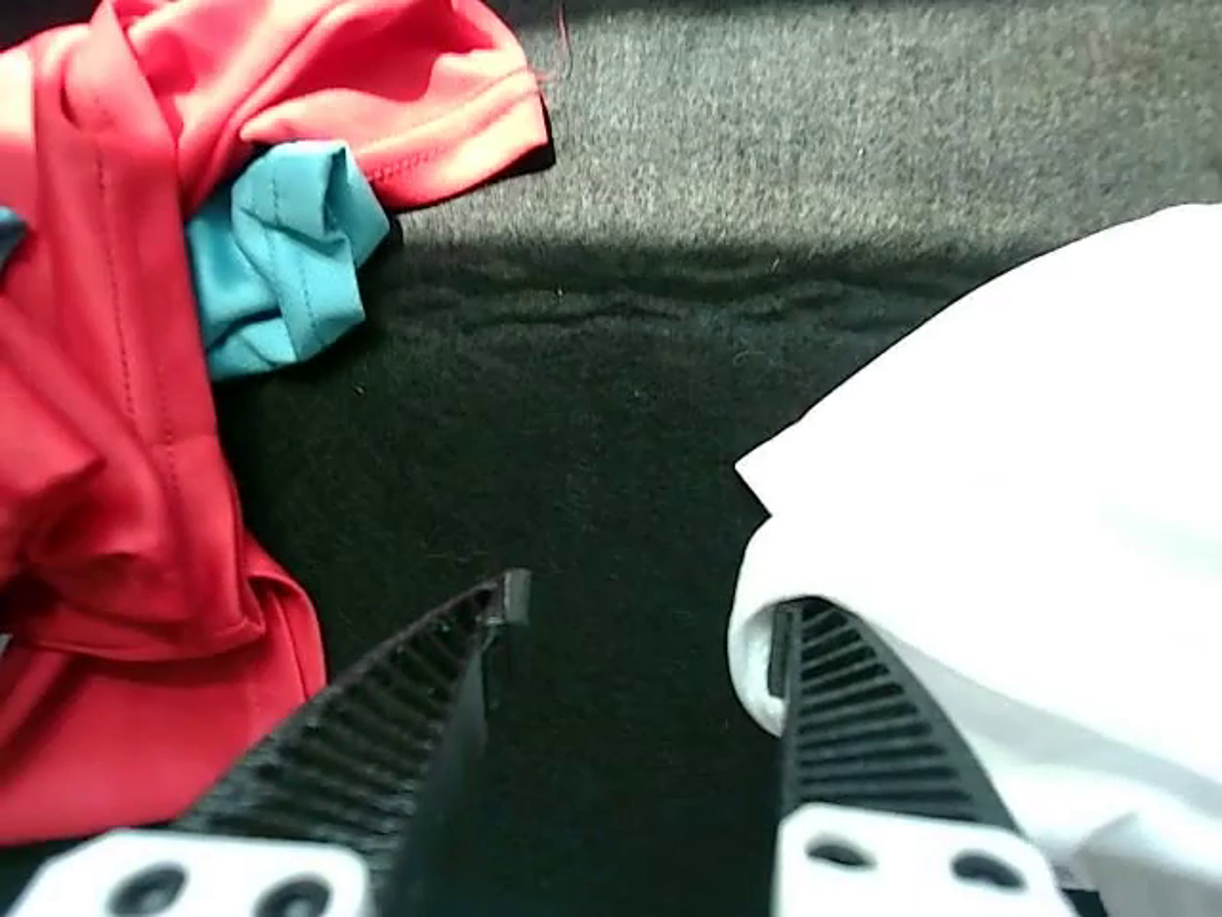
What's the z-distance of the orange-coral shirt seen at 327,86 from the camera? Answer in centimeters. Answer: It's roughly 20.8 cm from the lens.
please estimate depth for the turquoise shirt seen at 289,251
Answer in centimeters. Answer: Roughly 20.6 cm from the viewpoint.
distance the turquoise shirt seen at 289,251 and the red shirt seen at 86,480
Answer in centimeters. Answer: It comes to 7.3 cm.
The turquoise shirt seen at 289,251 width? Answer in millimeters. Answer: Just about 46 mm.
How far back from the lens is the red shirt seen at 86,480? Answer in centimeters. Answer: Approximately 16.0 cm.
